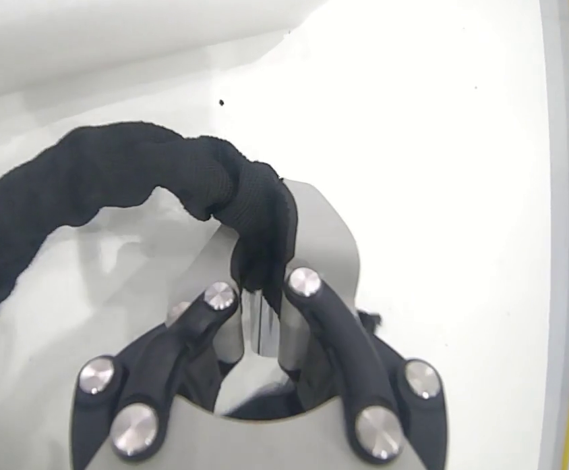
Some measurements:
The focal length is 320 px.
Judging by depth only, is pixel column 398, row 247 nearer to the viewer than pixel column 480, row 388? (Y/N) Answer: Y
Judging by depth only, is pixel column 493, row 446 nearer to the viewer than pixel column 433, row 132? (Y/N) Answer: N
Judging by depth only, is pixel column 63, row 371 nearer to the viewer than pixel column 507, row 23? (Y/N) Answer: Y
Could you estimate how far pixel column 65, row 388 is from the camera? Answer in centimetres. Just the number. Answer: 13
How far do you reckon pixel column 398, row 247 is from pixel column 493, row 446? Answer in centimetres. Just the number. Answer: 22
